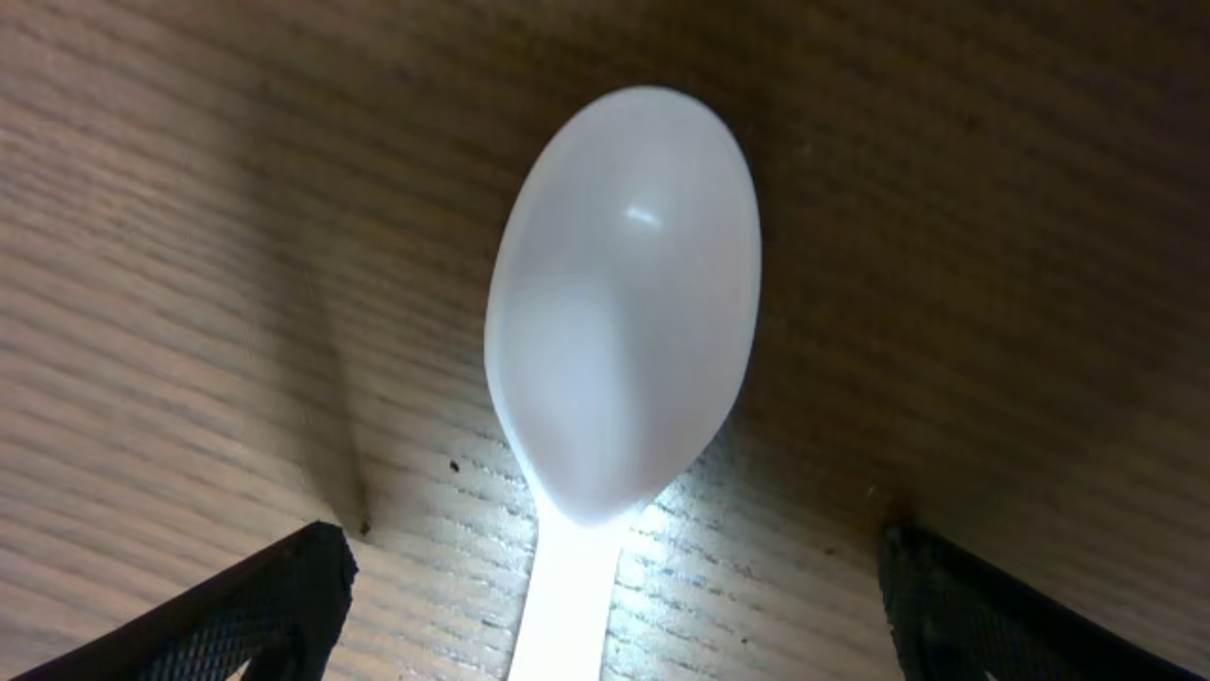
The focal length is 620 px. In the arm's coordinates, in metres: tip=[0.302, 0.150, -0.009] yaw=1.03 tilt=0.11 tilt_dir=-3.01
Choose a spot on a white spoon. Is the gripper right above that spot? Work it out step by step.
White spoon: pixel (624, 296)
Where the gripper would land: (606, 546)
Gap right in the picture ≈ 0.002 m
Gap up in the picture ≈ 0.045 m
Picture right, in the arm's axes = (cos(yaw), sin(yaw)) = (cos(1.03), sin(1.03)) = (0.515, 0.857)
Picture up, in the arm's axes = (-sin(yaw), cos(yaw)) = (-0.857, 0.515)
Move = gap right · picture right + gap up · picture up = 0.002 · (0.515, 0.857) + 0.045 · (-0.857, 0.515) = (-0.038, 0.025) m
New position = tip + move = (0.302, 0.150) + (-0.038, 0.025) = (0.264, 0.175) m
Distance to move = √((-0.038)² + 0.025²) = 0.045 m
Lined up (within 0.02 m)? 0.045 ≥ 0.02, so no
